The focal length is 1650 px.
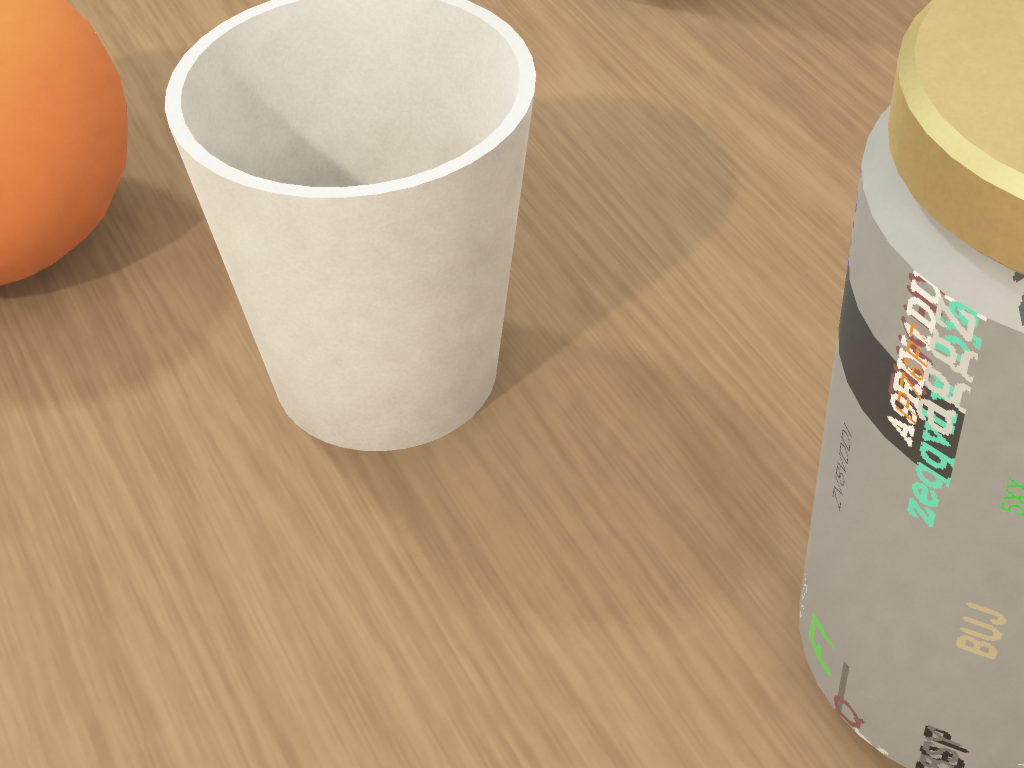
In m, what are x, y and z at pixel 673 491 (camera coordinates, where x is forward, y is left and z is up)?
(0.346, -0.034, -0.022)

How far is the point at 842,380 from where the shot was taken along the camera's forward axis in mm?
260

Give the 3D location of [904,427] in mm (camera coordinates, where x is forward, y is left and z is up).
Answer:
(243, -58, -6)

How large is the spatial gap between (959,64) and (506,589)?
0.484ft

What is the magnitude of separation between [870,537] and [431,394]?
0.113m

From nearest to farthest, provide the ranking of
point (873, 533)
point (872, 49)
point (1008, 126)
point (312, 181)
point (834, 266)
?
1. point (1008, 126)
2. point (873, 533)
3. point (312, 181)
4. point (834, 266)
5. point (872, 49)

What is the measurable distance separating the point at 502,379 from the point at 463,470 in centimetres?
2.9

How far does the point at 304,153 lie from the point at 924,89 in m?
0.173

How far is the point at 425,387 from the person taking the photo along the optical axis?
0.343 meters

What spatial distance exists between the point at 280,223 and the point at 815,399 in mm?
129

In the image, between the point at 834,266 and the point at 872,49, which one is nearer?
the point at 834,266

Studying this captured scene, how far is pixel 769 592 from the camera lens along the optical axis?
32.6cm

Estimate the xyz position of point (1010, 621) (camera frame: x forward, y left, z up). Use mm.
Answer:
(253, -76, -36)

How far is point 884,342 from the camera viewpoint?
24.0 centimetres

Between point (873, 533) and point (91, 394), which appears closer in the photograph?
point (873, 533)

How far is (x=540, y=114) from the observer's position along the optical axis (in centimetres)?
44.3

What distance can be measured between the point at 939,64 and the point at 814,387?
0.148 metres

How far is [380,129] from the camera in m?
0.362

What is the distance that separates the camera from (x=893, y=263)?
23.0 cm

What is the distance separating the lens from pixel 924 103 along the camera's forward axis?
0.721 ft

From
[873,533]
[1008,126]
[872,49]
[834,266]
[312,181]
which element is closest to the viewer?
[1008,126]

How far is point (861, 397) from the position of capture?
0.252m

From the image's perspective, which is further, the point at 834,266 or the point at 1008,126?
the point at 834,266
